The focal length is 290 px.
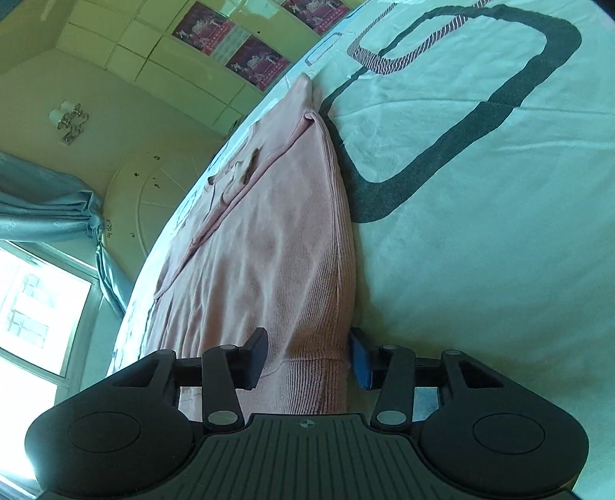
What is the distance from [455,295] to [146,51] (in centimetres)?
295.3

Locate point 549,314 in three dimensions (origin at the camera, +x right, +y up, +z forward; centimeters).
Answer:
(9.1, -1.8, 7.8)

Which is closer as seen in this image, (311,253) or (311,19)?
(311,253)

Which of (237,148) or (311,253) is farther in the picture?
(237,148)

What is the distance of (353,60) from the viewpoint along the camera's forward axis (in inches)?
13.57

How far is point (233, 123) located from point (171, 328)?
2.604 meters

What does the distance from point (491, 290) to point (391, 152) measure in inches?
4.96

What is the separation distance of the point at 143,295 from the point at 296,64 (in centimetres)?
76.9

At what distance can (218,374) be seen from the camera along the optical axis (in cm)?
7.7

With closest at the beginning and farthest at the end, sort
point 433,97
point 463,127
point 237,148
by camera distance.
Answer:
point 463,127
point 433,97
point 237,148

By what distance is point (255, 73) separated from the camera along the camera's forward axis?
6.974ft

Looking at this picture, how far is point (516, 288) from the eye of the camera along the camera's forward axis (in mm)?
93

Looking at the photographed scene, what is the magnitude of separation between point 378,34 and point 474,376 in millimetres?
462

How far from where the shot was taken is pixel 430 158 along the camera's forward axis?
0.513 feet

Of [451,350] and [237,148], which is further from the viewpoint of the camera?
[237,148]

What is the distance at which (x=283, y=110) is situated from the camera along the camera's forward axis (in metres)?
0.432

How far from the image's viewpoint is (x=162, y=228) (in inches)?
58.26

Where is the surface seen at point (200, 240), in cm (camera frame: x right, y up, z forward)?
(-18.0, 4.4, 45.6)

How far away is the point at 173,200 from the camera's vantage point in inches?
65.01

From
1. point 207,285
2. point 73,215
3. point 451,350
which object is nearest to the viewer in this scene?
point 451,350

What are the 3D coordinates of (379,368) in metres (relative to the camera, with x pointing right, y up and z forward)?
(0.025, -0.035, 0.092)

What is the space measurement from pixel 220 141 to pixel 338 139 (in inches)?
102.77

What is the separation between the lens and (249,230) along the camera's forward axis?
1.035 ft
